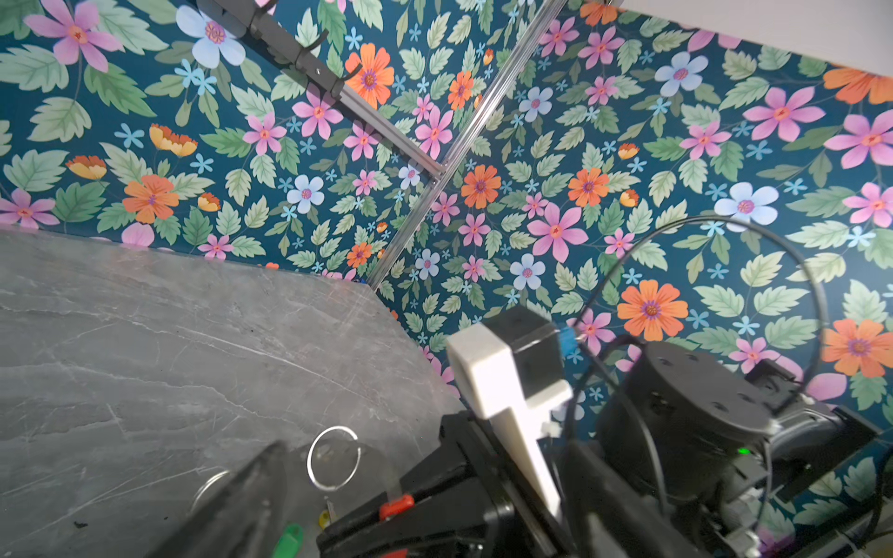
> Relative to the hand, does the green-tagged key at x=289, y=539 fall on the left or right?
left
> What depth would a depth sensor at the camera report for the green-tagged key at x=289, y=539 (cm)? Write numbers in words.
thirty-three centimetres
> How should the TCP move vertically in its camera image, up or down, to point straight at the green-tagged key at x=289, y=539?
down
